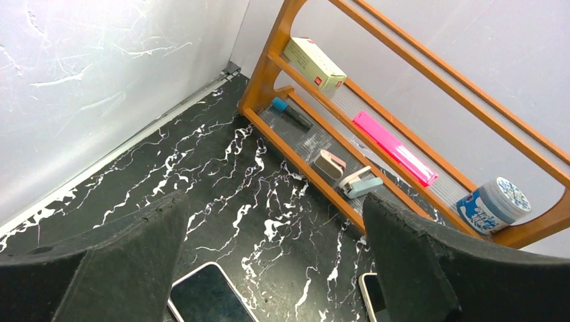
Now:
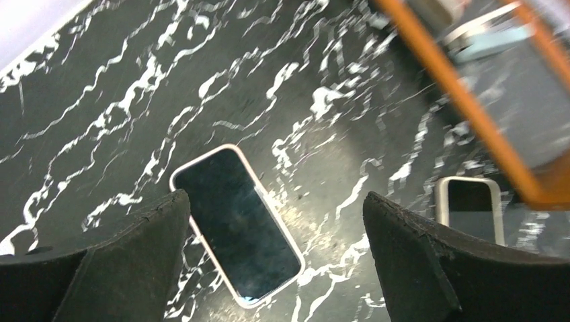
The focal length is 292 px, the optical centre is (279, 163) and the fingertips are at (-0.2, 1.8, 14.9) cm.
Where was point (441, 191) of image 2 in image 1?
[363, 284]
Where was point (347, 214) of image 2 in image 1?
[302, 311]
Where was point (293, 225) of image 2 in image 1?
out of view
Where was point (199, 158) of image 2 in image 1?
[189, 274]
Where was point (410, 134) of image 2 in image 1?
[332, 247]
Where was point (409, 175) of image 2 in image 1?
[338, 276]
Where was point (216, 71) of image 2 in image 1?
[195, 211]
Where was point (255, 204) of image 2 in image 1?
[235, 307]
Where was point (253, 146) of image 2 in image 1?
[228, 263]
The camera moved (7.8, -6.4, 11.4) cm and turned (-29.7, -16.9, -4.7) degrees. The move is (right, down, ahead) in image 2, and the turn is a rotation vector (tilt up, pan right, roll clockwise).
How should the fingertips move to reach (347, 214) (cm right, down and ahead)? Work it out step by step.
In image 1: (302, 311)
Lens distortion: small
Corrected for the turn = (302, 311) rotated by (29.7, 16.9, 4.7) degrees = (381, 156)
Parallax in y = 156 - 214 = -58 px
Pixels from centre = 156 - 163 = -7 px
Depth = (focal length × move down - pixels from centre × move ahead) / parallax = (292 × (-6.4) - (-7) × 11.4) / (-58) = (-1868.8 - (-79.8)) / (-58) = -1789 / (-58) = 30.8 cm
Right of the camera = (x - centre x) × depth / focal length = (347 - 279) × 30.8 / 292 = 7.2 cm
Down from the camera = (y - centre y) × depth / focal length = (214 - 163) × 30.8 / 292 = 5.4 cm
From the fingertips = (right, down, depth) - fingertips = (7.2, 5.4, 30.8) - (-0.2, 1.8, 14.9) = (7.4, 3.6, 15.9) cm
Between the fingers? no
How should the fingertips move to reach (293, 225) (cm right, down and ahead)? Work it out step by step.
In image 1: out of view, so can't triangulate
Depth ≈ 30.3 cm
Right of the camera = (x - centre x) × depth / focal length = (293 - 279) × 30.3 / 292 = 1.5 cm
Down from the camera = (y - centre y) × depth / focal length = (225 - 163) × 30.3 / 292 = 6.4 cm
From the fingertips = (right, down, depth) - fingertips = (1.5, 6.4, 30.3) - (-0.2, 1.8, 14.9) = (1.7, 4.6, 15.4) cm
Between the fingers? no
